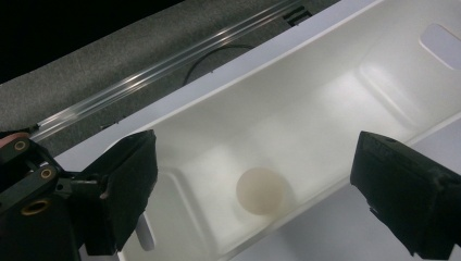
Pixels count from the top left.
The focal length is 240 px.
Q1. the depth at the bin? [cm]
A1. 24.8 cm.

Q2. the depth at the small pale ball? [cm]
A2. 22.8 cm.

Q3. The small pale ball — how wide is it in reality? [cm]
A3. 4.5 cm.

